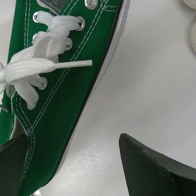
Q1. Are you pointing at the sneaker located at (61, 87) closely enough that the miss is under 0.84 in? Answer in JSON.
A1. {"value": false}

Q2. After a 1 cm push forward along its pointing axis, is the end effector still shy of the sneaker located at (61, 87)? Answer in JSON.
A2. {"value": true}

